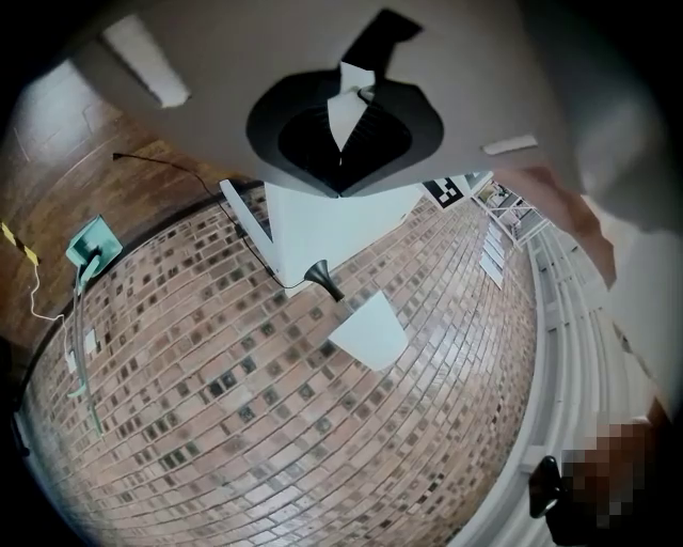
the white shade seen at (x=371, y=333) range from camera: 39.3 cm
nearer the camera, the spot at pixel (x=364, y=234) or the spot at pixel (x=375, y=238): The spot at pixel (x=364, y=234)
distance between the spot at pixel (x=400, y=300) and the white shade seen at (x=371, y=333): 35.3 cm
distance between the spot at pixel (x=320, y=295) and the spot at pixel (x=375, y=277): 26.3 cm
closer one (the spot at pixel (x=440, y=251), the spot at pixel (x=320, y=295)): The spot at pixel (x=320, y=295)
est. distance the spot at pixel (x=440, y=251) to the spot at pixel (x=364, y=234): 63.8 cm
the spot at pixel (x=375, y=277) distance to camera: 71.5 cm
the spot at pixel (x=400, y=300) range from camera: 68.8 cm
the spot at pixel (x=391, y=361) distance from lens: 38.0 cm
